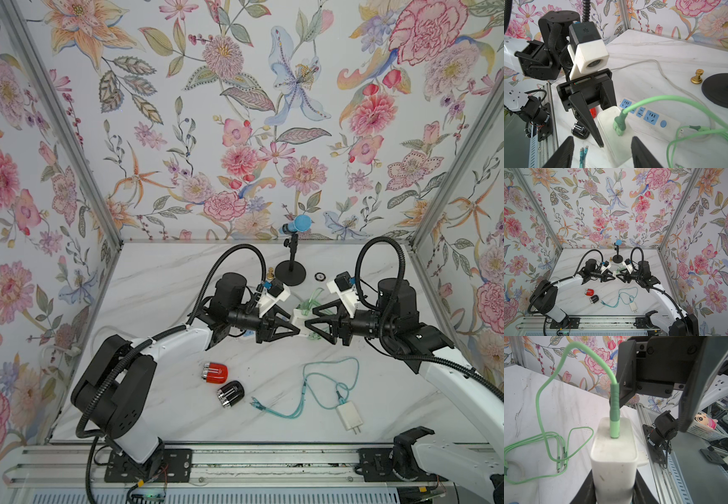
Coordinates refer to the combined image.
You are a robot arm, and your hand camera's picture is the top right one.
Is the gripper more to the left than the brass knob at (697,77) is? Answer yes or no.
yes

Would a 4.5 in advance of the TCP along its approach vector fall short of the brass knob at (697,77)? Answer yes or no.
yes

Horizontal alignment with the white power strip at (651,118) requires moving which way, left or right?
My answer: right.

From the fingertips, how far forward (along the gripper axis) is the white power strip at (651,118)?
166 mm from the fingertips.

